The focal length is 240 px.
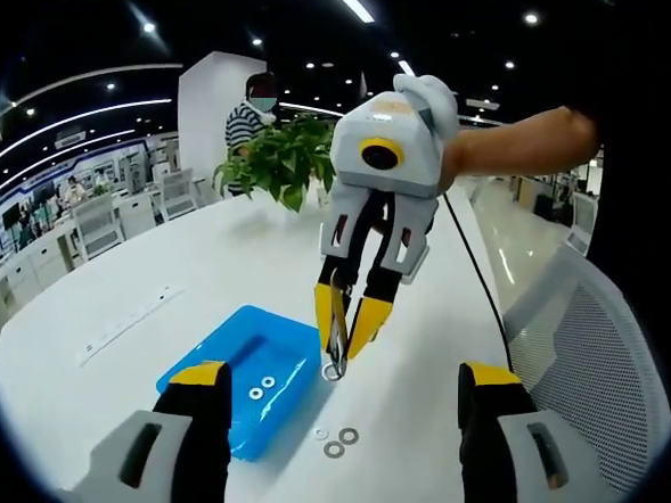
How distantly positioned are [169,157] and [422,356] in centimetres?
592.7

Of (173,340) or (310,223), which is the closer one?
(173,340)

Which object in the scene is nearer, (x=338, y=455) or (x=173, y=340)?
(x=338, y=455)

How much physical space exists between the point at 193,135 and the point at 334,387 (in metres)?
3.58

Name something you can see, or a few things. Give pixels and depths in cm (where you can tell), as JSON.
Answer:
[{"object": "washer", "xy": [333, 370]}, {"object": "blue container", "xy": [218, 349], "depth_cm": 24.9}]

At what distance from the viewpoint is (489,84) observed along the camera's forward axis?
3.19 meters

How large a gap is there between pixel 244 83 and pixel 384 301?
3752 mm

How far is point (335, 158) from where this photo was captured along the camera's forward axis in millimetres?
156

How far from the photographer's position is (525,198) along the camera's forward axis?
12.681 ft

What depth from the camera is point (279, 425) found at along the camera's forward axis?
0.623 ft

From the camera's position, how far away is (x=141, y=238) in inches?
28.07

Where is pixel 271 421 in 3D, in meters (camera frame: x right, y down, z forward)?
(-0.059, 0.153, 0.173)

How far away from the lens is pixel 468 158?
0.696 ft

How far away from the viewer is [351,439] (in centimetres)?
17.9

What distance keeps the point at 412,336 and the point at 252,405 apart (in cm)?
22.6

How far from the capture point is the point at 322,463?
15.6cm

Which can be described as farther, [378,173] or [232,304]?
[232,304]

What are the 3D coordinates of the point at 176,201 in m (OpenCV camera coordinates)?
(-1.781, -0.564, 2.230)
